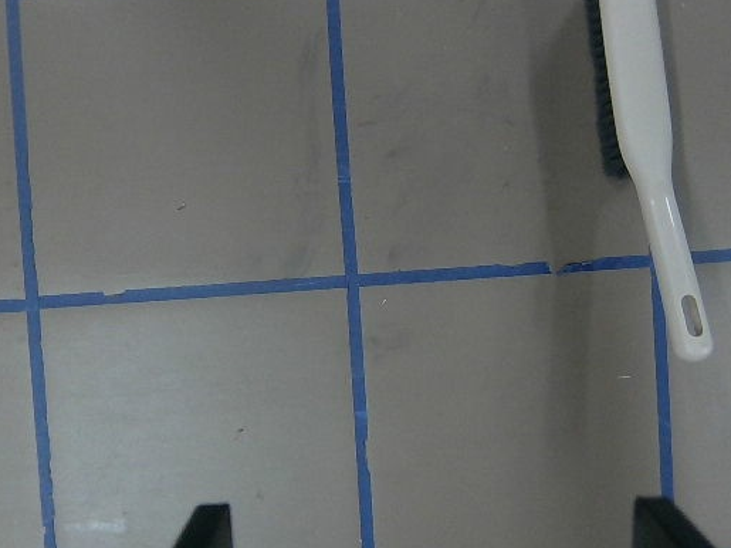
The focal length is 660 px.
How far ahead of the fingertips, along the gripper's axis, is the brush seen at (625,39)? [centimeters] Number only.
31.6
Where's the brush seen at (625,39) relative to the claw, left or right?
right
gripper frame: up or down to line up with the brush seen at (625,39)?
up
